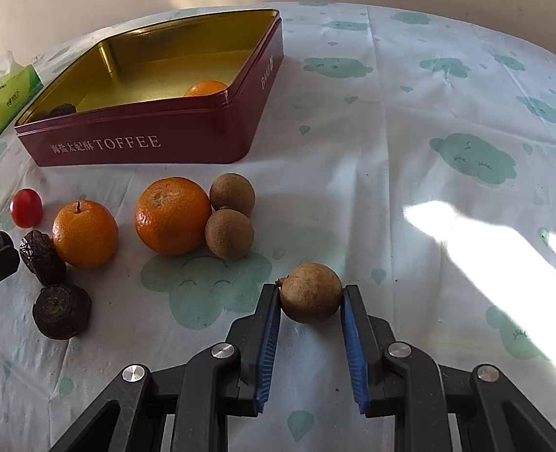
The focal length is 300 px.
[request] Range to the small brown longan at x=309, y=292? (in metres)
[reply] Somewhere near 0.108m.
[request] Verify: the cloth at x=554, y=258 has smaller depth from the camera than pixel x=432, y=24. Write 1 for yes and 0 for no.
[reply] 1
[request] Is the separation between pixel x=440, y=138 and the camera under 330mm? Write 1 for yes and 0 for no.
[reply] 1
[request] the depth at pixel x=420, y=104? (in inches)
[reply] That's 8.1in.
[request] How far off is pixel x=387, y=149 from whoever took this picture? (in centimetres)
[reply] The depth is 18.1cm.
